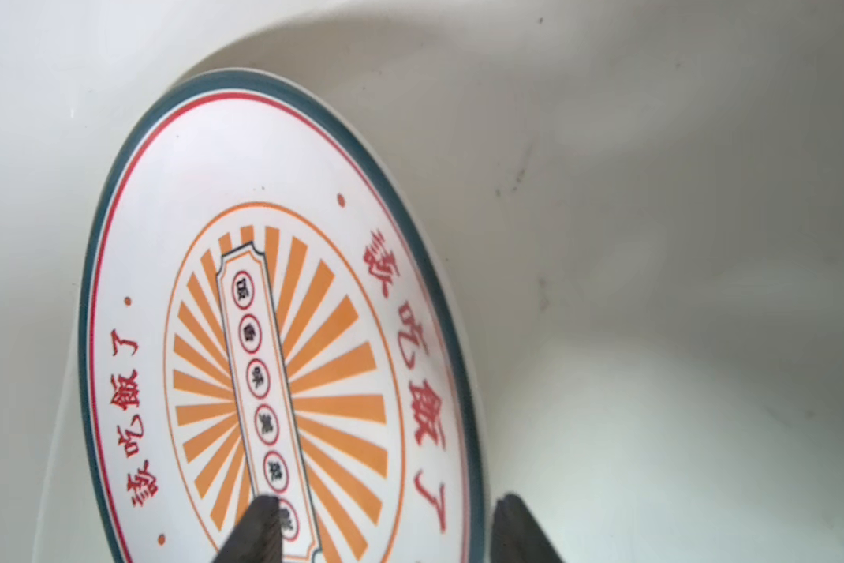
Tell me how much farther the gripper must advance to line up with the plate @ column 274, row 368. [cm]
about 5.9 centimetres
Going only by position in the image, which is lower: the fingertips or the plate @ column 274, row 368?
the fingertips
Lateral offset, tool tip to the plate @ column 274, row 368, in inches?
left by 1.2 inches
